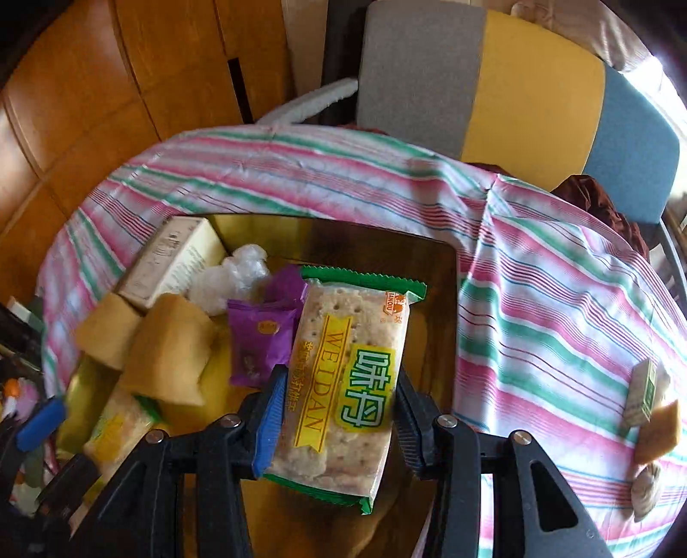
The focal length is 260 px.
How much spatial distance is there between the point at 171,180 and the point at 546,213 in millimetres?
612

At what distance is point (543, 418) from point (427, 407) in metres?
0.152

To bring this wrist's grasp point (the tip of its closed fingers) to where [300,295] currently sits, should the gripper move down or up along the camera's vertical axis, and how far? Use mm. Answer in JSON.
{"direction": "up", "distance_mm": 39}

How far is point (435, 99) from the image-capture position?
0.575 m

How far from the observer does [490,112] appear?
0.510m

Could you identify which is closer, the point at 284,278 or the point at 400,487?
the point at 400,487

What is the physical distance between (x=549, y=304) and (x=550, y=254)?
0.247ft

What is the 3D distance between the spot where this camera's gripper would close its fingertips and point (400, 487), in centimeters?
9.5

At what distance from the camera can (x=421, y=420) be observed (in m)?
0.078

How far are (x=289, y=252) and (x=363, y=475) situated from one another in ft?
0.601

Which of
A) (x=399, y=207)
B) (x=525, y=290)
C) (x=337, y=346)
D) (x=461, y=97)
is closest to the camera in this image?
(x=337, y=346)

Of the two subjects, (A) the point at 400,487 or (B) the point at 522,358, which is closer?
(A) the point at 400,487

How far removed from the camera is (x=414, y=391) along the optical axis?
9.5cm

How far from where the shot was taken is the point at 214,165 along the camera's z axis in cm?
36.4

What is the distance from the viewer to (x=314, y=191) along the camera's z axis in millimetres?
291

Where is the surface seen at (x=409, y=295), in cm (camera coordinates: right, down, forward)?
(3.3, -0.2, 11.8)

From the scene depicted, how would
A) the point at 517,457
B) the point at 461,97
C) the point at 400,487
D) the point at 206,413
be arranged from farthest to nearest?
the point at 461,97, the point at 206,413, the point at 400,487, the point at 517,457

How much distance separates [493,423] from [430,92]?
83.2 cm

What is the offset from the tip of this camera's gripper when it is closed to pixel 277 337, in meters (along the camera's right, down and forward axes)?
(-0.039, -0.013, 0.034)

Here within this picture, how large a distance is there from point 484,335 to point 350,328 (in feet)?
0.399

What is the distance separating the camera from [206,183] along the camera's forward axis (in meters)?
0.335

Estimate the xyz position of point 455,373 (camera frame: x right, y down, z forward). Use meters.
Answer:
(0.060, 0.038, 0.122)

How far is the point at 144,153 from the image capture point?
492 mm

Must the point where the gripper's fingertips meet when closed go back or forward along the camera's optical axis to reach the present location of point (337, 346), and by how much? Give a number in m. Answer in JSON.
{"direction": "back", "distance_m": 0.020}

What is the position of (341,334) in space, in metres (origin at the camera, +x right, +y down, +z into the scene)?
(0.001, 0.015, 0.111)

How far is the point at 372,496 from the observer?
3.29 inches

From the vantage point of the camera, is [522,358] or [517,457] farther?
[522,358]
